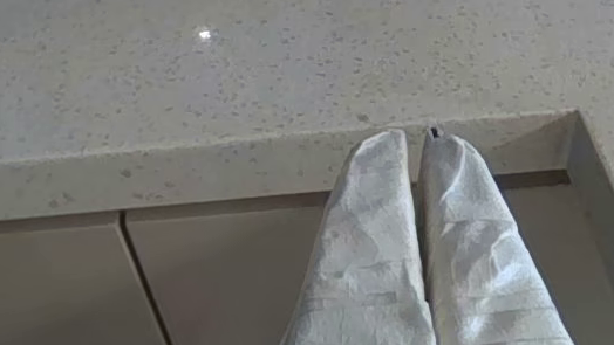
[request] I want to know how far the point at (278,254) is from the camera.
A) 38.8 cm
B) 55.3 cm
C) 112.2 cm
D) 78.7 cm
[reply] A
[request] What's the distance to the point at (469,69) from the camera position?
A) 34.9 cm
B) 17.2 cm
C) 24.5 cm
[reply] A
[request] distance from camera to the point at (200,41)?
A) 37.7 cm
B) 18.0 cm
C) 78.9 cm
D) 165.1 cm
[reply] A
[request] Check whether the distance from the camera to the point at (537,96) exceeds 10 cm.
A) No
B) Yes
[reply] B
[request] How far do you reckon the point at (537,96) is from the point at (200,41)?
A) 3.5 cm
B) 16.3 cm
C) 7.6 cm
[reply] B
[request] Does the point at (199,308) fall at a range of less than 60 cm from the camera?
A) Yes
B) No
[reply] A
